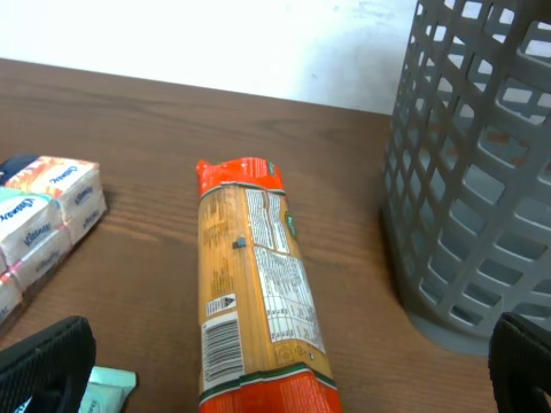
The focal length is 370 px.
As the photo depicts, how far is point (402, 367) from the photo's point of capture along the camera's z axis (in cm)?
26.2

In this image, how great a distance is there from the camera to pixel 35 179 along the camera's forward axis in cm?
28.0

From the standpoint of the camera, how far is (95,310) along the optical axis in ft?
0.869

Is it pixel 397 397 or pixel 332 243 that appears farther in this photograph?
pixel 332 243

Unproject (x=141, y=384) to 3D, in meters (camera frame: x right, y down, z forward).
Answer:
(-0.083, 0.111, 0.229)

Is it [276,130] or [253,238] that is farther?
[276,130]

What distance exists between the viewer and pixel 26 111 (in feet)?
1.553

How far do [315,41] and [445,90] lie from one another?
14.21 inches

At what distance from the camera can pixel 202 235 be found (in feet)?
1.017

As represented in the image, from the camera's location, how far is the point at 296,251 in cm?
30.6

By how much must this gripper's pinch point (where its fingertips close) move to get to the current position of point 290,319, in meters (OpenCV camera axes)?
(0.012, 0.038, 0.141)

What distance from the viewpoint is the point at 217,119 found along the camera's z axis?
20.45 inches

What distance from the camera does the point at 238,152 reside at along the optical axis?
1.508ft

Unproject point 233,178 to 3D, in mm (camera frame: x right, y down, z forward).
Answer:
(-40, -26, 350)

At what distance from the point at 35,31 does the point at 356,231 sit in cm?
58.3

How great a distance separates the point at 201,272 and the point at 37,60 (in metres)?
0.545

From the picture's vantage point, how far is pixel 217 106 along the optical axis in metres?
0.553

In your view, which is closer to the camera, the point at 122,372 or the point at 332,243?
the point at 122,372

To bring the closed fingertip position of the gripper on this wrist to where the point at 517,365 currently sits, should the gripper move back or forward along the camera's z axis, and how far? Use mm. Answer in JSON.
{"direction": "back", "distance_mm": 27}

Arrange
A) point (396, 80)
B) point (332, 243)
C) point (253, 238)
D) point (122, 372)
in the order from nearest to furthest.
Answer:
1. point (122, 372)
2. point (253, 238)
3. point (332, 243)
4. point (396, 80)

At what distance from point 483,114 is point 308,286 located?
16.4 centimetres

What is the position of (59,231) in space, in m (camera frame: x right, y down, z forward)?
(-0.165, 0.019, 0.280)

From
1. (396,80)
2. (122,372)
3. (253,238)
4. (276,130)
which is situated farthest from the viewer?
(396,80)

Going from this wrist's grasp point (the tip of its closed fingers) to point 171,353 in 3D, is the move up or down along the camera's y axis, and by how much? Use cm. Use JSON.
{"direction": "down", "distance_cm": 6.5}

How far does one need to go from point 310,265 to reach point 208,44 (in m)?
0.408

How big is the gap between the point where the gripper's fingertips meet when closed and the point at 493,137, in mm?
160

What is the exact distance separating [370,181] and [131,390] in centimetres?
32.8
